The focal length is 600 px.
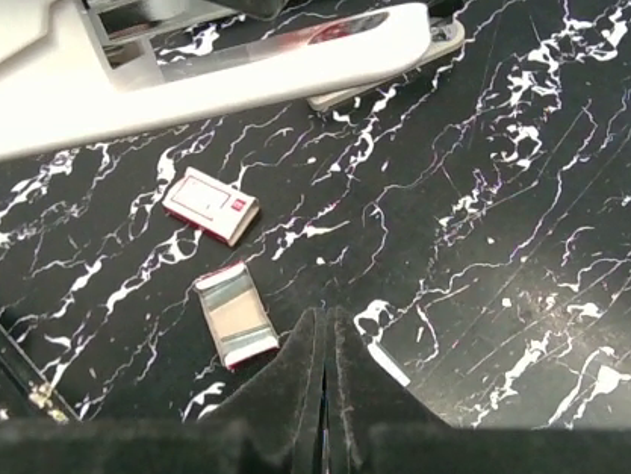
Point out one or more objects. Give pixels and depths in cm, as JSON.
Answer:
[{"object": "small red-and-white box", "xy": [211, 205], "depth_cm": 46.3}, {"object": "stapler", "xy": [245, 55], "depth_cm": 11.8}, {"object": "flat silvery rectangle", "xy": [233, 315], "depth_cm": 41.9}]

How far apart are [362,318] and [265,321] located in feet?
0.224

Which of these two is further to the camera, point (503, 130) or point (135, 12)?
point (503, 130)

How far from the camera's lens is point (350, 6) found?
0.558m

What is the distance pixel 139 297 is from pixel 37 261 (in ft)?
0.314

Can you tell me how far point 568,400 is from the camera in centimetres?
37.5

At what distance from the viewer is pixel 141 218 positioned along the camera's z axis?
479 millimetres

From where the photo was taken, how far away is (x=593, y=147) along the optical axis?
45.7 centimetres

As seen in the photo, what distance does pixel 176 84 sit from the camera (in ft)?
0.377

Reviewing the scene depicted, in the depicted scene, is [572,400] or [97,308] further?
[97,308]

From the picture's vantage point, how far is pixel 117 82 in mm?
118

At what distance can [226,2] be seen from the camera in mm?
96

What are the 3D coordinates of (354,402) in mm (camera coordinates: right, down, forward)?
(6, 24, 87)

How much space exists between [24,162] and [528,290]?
1.406ft

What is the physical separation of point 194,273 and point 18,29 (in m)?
0.348

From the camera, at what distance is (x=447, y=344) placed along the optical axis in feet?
1.319

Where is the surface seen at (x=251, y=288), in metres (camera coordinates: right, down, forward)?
(-0.045, 0.037, 0.429)

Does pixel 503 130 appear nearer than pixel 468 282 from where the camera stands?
No
